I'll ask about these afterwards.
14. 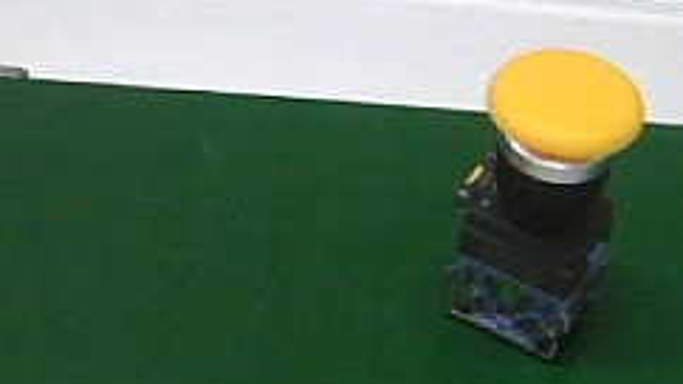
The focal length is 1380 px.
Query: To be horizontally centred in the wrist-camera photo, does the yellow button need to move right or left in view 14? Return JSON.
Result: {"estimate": "left"}
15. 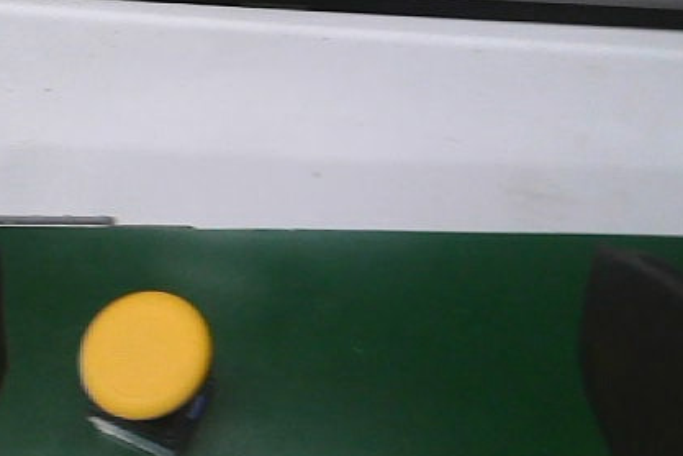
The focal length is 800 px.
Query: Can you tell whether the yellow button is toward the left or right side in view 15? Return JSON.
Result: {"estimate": "left"}
